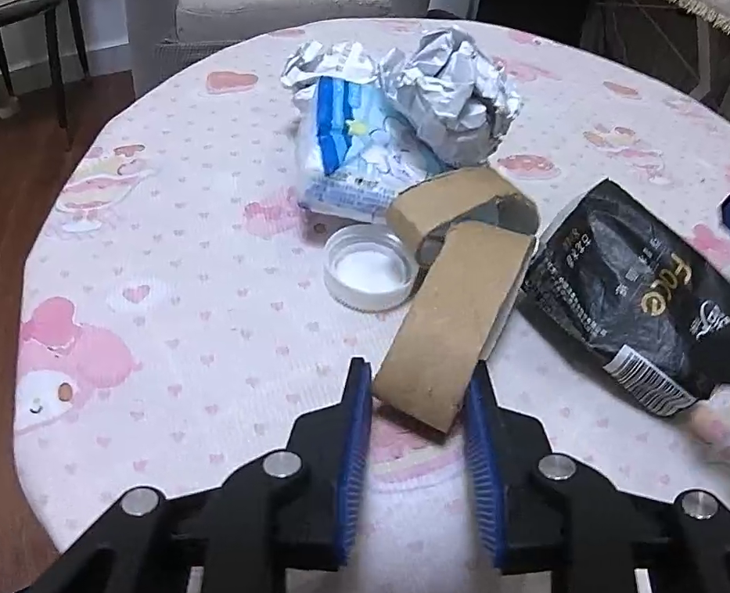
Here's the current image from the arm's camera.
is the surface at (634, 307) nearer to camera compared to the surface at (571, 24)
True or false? True
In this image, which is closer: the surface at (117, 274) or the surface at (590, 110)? The surface at (117, 274)
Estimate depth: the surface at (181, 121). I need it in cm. 21.7 cm
